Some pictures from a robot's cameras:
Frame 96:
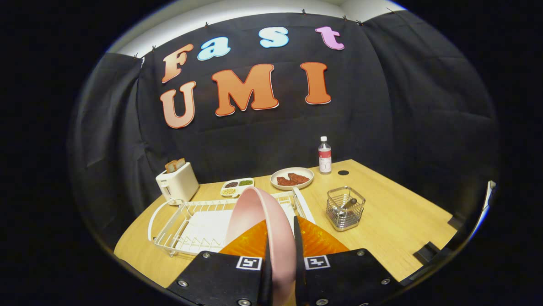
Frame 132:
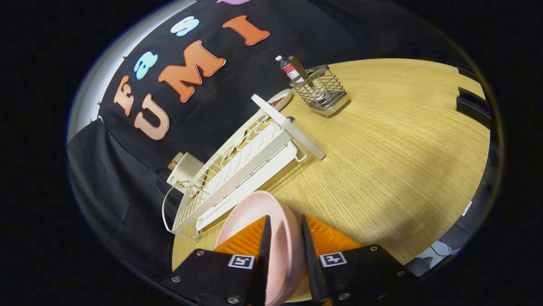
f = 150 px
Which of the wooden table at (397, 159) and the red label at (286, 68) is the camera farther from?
The red label
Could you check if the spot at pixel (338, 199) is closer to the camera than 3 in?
Nope
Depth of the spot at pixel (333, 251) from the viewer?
2.8 in
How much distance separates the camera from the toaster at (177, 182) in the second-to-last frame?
20.2 in
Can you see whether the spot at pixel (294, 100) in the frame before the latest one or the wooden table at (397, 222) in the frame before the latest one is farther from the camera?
The spot at pixel (294, 100) in the frame before the latest one
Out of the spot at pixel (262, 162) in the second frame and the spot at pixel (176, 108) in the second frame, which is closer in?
The spot at pixel (262, 162) in the second frame
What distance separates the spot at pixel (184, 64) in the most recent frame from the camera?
23.4 in
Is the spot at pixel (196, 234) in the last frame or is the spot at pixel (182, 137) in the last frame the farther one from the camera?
The spot at pixel (182, 137) in the last frame
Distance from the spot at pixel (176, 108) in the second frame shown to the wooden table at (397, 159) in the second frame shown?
38.4 in
